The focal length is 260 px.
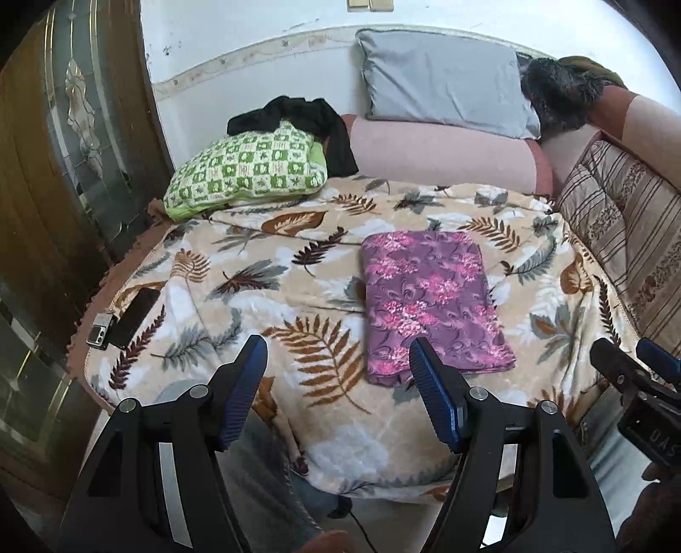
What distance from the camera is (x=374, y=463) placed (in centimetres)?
26.1

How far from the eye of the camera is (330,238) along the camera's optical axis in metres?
0.57

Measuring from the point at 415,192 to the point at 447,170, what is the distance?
0.13m

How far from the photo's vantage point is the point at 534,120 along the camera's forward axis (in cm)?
62.1

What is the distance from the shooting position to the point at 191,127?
3.093ft

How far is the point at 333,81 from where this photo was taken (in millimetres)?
779

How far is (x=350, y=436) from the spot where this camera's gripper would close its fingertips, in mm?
224

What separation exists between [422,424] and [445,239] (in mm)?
327

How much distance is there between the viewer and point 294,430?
0.962 ft

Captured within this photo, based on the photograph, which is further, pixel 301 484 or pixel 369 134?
pixel 369 134

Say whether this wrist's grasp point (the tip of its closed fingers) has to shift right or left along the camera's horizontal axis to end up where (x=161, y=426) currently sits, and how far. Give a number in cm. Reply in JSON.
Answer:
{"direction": "left", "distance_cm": 5.4}

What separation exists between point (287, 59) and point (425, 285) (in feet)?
3.21

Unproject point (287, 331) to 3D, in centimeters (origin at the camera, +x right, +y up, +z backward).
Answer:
(-7.7, -8.1, -39.5)

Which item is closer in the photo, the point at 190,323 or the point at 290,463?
the point at 290,463

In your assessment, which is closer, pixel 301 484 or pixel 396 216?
pixel 301 484

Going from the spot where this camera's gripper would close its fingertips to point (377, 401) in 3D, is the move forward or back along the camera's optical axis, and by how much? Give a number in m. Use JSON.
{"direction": "forward", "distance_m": 0.180}

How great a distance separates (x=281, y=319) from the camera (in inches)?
16.20

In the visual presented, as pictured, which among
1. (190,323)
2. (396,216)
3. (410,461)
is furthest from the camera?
(396,216)

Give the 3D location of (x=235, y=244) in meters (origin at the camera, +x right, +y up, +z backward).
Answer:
(-0.246, 0.082, -0.597)

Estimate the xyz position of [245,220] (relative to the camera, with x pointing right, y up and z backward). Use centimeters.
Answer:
(-24.1, 15.4, -64.7)

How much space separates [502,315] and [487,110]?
711 mm

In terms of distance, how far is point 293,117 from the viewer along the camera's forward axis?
27.77 inches

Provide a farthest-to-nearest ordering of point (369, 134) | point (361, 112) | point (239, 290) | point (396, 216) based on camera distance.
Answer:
point (361, 112) > point (369, 134) > point (396, 216) > point (239, 290)

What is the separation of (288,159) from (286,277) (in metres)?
0.35

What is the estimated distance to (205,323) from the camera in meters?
0.41

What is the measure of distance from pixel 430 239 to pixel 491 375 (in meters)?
0.27

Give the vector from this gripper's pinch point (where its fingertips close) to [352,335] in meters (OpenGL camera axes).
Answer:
(0.024, -0.051, -0.258)
